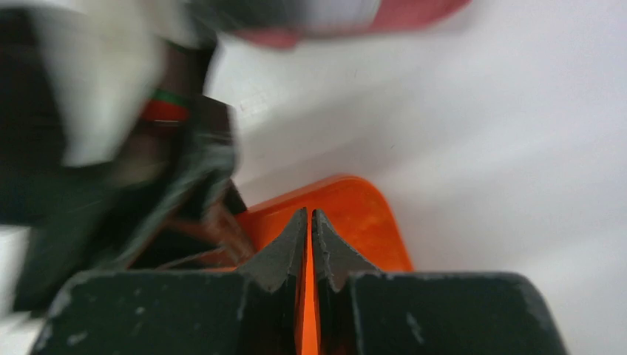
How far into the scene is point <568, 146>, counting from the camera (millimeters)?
About 222 mm.
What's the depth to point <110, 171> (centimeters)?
About 6.8 cm.
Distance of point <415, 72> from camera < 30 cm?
Yes.
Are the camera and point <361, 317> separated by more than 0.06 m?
No.
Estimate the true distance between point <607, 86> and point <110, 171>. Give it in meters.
About 0.295 m.
